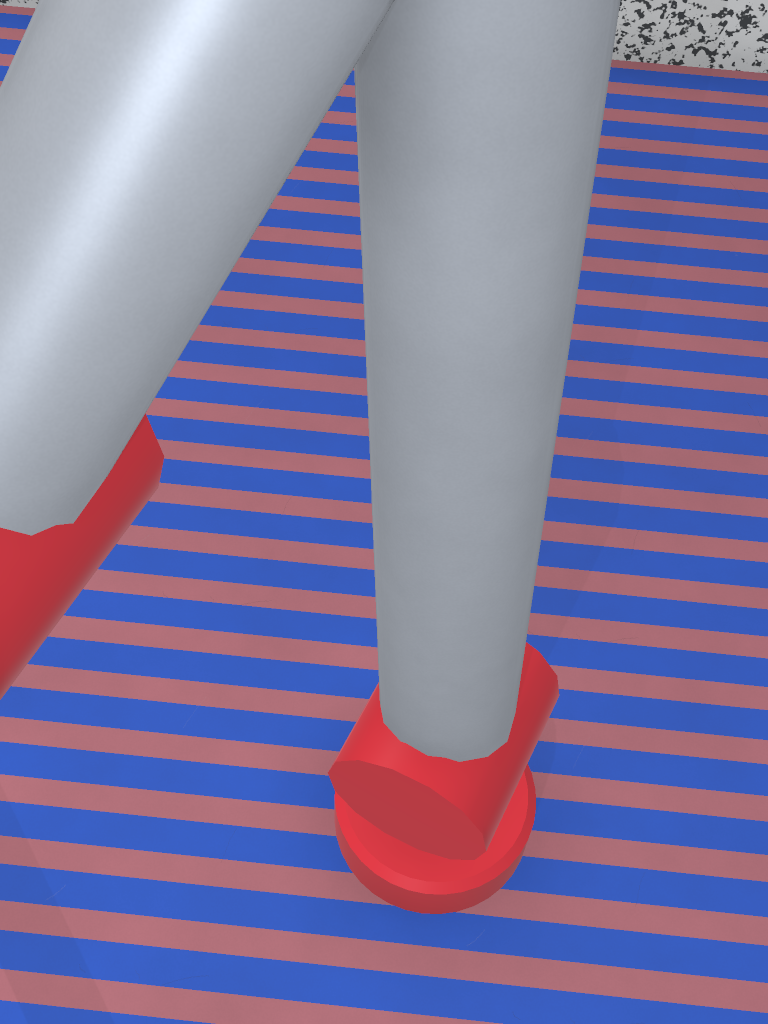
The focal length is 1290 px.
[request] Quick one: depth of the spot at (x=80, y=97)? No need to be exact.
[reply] In camera coordinates, the spot at (x=80, y=97) has a depth of 211 millimetres.
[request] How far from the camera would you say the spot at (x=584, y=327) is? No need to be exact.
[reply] The camera sees the spot at (x=584, y=327) at a depth of 766 millimetres.
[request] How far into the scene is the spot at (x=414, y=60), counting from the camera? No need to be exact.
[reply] In camera coordinates, the spot at (x=414, y=60) has a depth of 238 millimetres.
